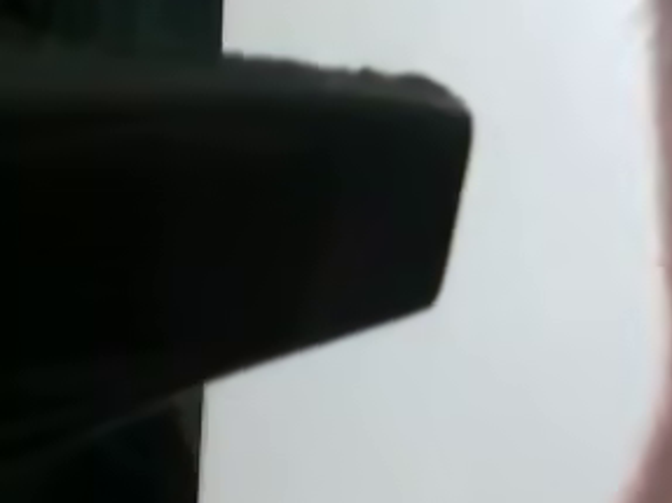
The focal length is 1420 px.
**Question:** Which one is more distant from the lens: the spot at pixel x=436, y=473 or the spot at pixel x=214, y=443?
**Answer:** The spot at pixel x=214, y=443

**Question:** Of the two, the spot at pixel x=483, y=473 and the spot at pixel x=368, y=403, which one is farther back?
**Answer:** The spot at pixel x=368, y=403

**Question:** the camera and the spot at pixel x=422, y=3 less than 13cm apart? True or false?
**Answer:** False

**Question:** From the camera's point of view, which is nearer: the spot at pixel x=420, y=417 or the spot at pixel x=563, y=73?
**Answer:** The spot at pixel x=563, y=73

